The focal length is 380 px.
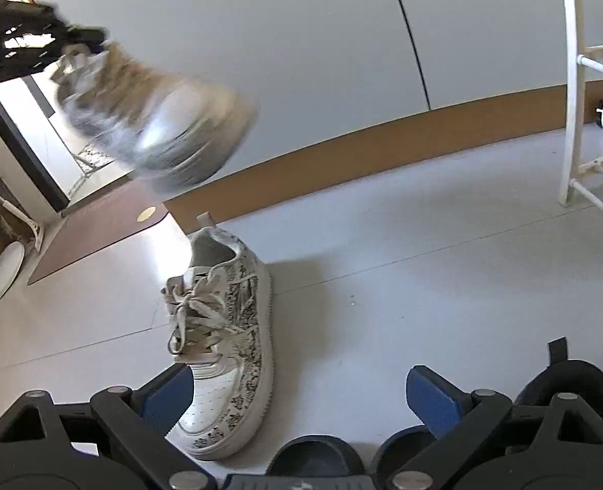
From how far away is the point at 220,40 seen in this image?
48.5 centimetres

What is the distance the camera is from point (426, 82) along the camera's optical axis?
20.73 inches

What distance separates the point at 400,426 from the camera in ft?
1.06

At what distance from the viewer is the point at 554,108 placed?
1.747 ft

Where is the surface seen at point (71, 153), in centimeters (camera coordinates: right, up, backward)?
(-98.7, 41.7, -138.9)

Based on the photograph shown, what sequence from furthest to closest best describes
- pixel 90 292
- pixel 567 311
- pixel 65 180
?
pixel 65 180 > pixel 90 292 > pixel 567 311

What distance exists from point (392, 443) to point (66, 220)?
1347 mm

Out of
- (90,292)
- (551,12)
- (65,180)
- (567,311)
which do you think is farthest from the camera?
(65,180)

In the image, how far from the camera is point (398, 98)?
54.7 cm

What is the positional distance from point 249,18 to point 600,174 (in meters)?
0.57

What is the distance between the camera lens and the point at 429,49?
49.1cm

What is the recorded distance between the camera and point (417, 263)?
1.530ft

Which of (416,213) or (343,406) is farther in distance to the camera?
(416,213)

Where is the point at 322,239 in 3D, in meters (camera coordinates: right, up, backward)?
(0.031, 0.009, -0.569)

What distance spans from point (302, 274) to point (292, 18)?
1.210ft

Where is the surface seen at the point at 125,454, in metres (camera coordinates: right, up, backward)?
(-0.034, -0.040, -0.059)

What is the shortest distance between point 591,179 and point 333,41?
0.44 m

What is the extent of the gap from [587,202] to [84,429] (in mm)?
589

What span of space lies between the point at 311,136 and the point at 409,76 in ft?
0.60

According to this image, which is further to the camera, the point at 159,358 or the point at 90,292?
the point at 90,292

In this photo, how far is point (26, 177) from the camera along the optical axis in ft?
3.73

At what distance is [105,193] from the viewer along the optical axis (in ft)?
3.91

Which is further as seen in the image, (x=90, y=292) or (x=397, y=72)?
(x=90, y=292)
